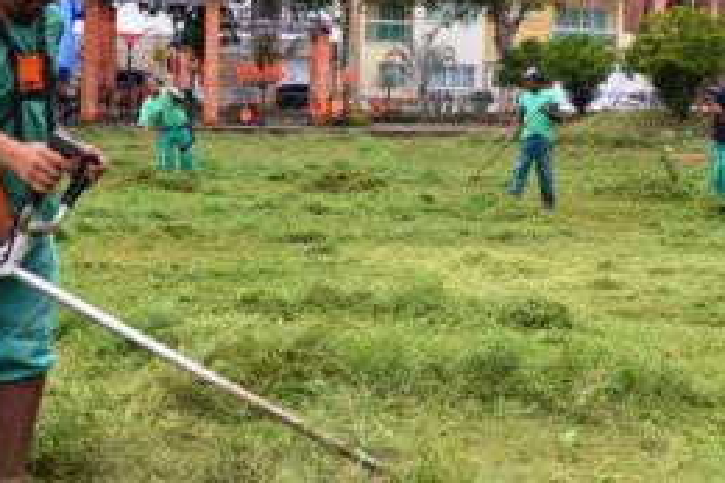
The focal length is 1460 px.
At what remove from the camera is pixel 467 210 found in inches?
508

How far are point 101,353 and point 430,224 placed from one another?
6.23 metres

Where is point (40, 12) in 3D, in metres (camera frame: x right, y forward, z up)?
(-0.82, 3.72, 0.58)

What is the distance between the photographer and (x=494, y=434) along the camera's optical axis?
468 cm

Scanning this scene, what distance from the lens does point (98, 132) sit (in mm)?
27835

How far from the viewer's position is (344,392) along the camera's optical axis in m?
4.90

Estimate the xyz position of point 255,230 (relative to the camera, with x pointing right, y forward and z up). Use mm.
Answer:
(-791, 10812, 84)

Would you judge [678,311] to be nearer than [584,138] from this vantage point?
Yes

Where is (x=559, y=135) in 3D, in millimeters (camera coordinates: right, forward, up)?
(3871, 28596, 2087)

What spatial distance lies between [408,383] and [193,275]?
336cm

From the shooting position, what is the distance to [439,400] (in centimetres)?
506

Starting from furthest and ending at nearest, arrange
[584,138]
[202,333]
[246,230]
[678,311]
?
[584,138]
[246,230]
[678,311]
[202,333]

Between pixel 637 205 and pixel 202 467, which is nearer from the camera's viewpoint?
pixel 202 467

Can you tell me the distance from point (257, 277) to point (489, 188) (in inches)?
304

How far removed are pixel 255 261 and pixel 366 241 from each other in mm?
1595

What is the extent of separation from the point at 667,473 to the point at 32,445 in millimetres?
1762

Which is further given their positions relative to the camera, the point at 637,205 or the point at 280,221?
the point at 637,205

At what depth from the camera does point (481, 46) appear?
56258mm

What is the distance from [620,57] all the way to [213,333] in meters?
28.2

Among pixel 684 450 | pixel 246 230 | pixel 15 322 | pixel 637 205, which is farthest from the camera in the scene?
pixel 637 205

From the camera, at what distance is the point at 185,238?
10.2 metres

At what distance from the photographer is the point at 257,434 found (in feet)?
14.3

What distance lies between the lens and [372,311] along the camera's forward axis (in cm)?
679
